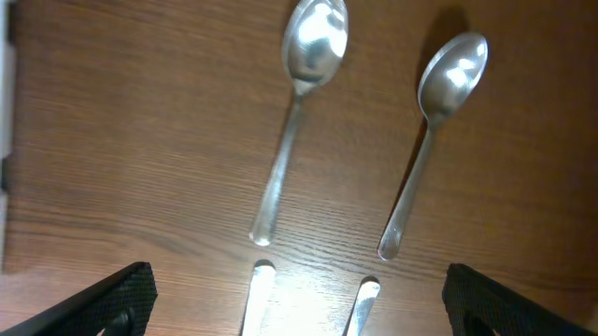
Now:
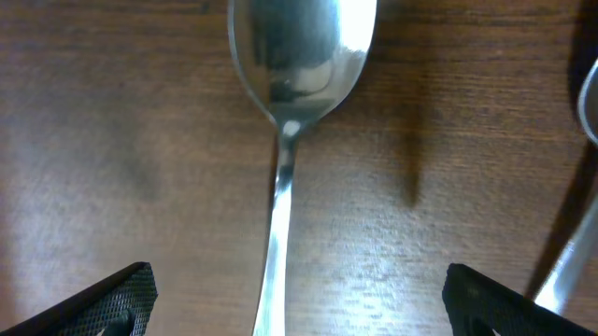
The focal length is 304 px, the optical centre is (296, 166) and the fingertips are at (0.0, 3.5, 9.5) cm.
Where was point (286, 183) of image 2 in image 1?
[296, 121]
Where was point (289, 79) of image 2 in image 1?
[309, 61]
